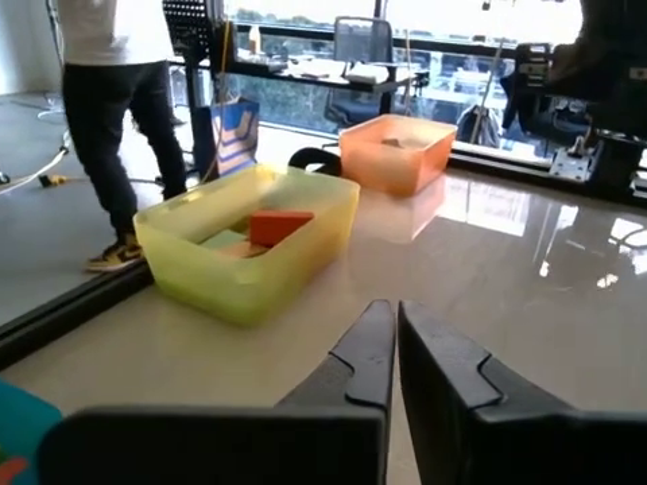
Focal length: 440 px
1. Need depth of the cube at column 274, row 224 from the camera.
415 mm
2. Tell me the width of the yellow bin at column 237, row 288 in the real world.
195 mm
